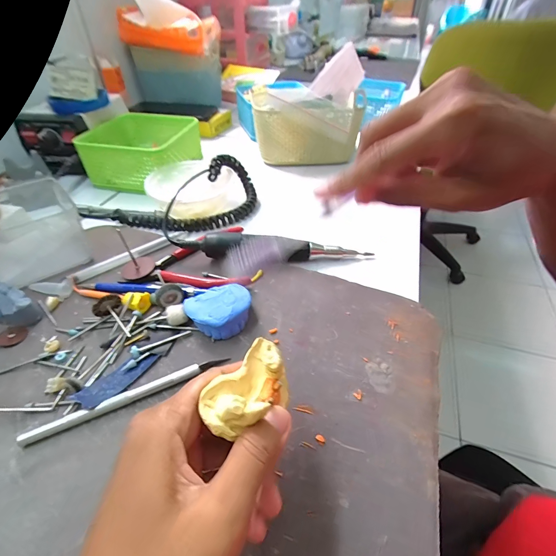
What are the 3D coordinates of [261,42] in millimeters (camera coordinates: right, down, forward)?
(-40, -557, 766)

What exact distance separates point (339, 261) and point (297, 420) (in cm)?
17.8

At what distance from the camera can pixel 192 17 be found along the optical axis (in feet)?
1.806

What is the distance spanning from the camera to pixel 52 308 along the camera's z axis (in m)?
0.285

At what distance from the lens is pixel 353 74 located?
0.477 metres

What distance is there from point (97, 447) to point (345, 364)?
0.580ft

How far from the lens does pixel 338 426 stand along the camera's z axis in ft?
0.705

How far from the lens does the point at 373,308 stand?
29.4 cm

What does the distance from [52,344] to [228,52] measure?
80.2 cm

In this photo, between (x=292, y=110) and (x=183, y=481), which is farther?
(x=292, y=110)

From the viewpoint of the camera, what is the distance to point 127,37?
0.571 metres

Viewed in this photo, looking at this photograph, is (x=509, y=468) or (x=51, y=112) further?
(x=509, y=468)

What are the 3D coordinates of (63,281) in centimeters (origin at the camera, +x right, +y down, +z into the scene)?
(-19.9, 0.4, 30.1)

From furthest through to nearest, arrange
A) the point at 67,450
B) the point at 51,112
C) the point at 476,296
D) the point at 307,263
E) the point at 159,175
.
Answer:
1. the point at 476,296
2. the point at 51,112
3. the point at 159,175
4. the point at 307,263
5. the point at 67,450

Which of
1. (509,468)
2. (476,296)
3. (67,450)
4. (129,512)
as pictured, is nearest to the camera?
(129,512)

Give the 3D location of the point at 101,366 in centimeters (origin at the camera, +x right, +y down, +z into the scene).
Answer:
(-13.3, 6.7, 24.5)

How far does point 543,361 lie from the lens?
1165 millimetres

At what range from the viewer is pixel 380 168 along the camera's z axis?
0.190 metres

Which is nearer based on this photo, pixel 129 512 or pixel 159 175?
pixel 129 512

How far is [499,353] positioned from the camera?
120.3 cm

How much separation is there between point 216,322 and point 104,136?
1.169ft

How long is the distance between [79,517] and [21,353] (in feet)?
0.458
